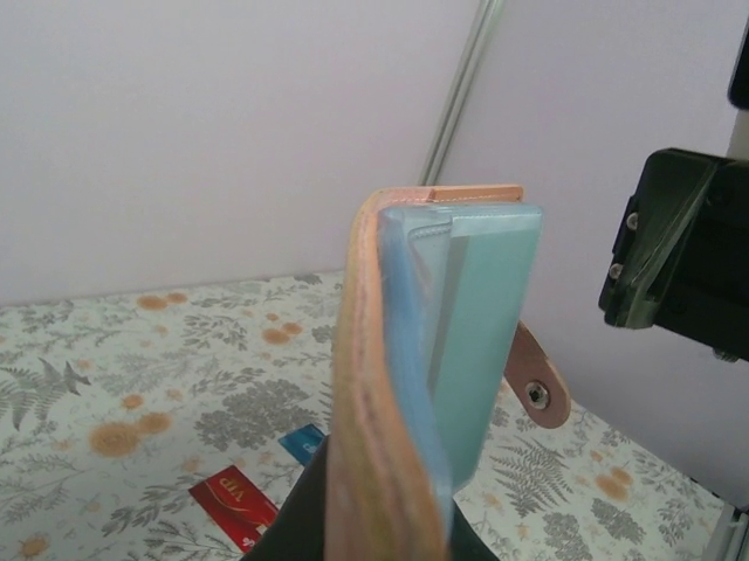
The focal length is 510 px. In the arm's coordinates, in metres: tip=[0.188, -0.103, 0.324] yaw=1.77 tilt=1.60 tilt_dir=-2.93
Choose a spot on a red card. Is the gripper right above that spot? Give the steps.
Red card: at (232, 503)
Spot straight below the gripper: below the image
Offset right in the image ≈ -0.037 m
Offset up in the image ≈ 0.266 m
Image right, in the arm's axes = (cos(yaw), sin(yaw)) = (cos(1.77), sin(1.77)) = (-0.198, 0.980)
Image up, in the arm's axes = (-sin(yaw), cos(yaw)) = (-0.980, -0.198)
Move = offset right × image right + offset up × image up = -0.037 × (-0.198, 0.980) + 0.266 × (-0.980, -0.198) = (-0.253, -0.089) m
New position = tip + move = (0.188, -0.103) + (-0.253, -0.089) = (-0.065, -0.192) m
Distance to move = √((-0.253)² + (-0.089)²) = 0.268 m
Lined up (within 0.02 m)? 0.268 ≥ 0.02, so no
